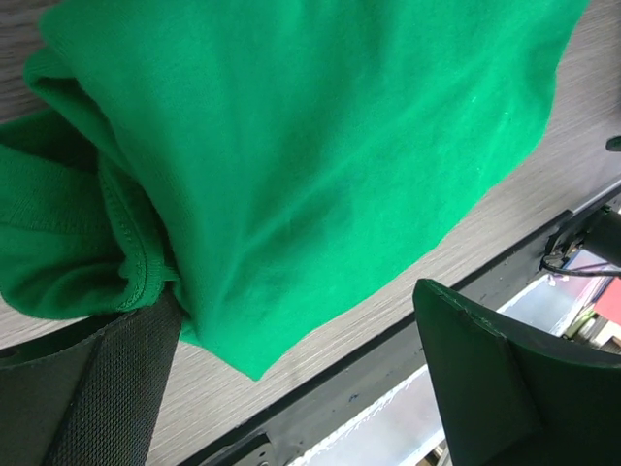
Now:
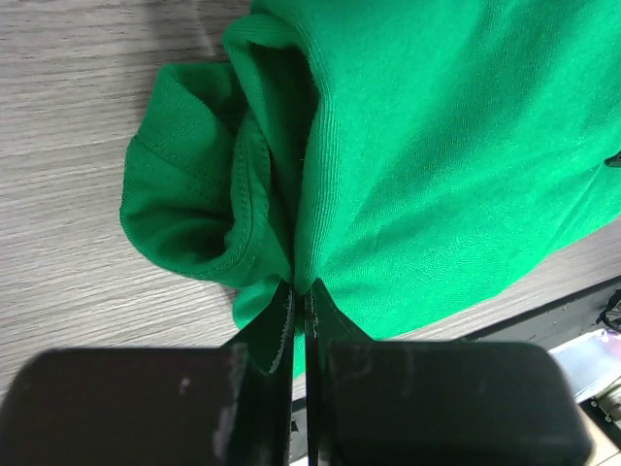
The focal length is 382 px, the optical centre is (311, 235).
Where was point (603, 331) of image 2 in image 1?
[548, 276]
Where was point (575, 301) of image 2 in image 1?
[514, 254]
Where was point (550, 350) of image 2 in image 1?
[505, 305]
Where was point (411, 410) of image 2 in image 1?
on the gripper
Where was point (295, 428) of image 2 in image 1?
[266, 440]
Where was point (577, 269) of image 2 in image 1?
[506, 224]
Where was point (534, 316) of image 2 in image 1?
[479, 277]
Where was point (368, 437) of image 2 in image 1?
on the gripper
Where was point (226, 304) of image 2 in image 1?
hidden
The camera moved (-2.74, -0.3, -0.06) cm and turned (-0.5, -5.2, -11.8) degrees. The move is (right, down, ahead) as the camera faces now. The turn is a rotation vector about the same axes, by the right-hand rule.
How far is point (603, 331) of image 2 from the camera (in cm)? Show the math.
In image 1: (548, 276)
Lens distortion: small
Corrected for the turn = (548, 276) rotated by (0.5, 5.2, 11.8) degrees = (584, 329)
Parallax in x = 584 - 603 = -19 px
Pixels from centre = 584 - 311 = 273 px
Depth = (focal length × move right - pixels from centre × move ahead) / parallax = (382 × (-2.74) - 273 × (-0.06)) / (-19) = (-1046.68 - (-16.38)) / (-19) = -1030.3 / (-19) = 54.2 cm
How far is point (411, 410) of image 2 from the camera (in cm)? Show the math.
In image 1: it moves with the camera, so can't triangulate
Estimated depth ≈ 3.1 cm
